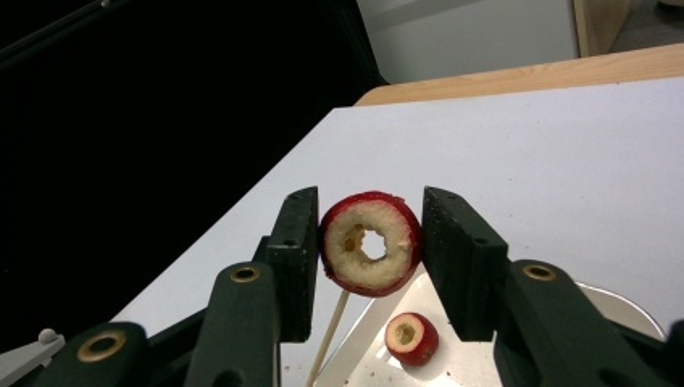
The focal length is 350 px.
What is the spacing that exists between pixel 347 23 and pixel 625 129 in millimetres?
1376

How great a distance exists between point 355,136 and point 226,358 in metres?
0.465

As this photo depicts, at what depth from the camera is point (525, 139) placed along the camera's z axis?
317 mm

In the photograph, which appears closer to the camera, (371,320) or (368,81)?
(371,320)

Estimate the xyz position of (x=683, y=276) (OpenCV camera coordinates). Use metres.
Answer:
(0.178, 0.043, 0.182)

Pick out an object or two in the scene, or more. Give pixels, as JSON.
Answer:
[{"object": "cored red fruit ring", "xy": [371, 244]}]

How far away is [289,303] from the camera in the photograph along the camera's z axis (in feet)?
0.225

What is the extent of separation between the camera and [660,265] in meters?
0.190

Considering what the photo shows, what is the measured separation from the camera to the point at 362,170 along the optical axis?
41.9cm

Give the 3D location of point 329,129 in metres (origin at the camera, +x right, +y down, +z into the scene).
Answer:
(-0.018, -0.101, 0.561)

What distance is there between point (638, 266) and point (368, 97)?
1.603 ft

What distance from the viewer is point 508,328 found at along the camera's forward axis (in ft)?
0.206

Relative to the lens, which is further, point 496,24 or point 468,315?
point 496,24

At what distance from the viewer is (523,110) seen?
34.8cm

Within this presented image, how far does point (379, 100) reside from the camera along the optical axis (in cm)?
58.6

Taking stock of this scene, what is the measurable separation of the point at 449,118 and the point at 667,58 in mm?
200

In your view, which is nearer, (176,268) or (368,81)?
(176,268)

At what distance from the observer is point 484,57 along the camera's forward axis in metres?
1.437
